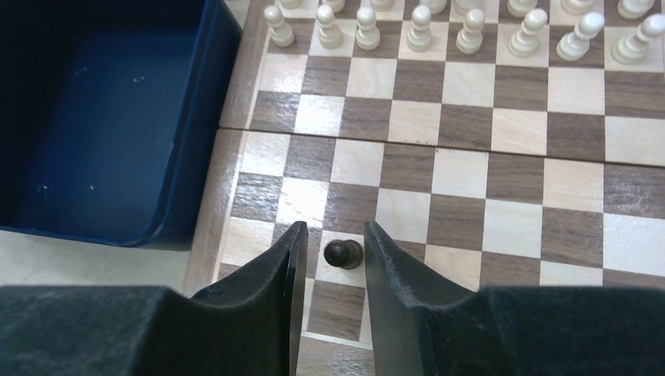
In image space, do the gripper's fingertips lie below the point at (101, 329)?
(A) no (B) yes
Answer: A
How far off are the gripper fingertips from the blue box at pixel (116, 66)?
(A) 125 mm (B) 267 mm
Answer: B
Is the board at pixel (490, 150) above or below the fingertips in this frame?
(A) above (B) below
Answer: A
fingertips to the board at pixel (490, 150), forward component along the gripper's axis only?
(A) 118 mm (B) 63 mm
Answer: B
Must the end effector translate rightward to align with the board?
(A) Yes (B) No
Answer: A
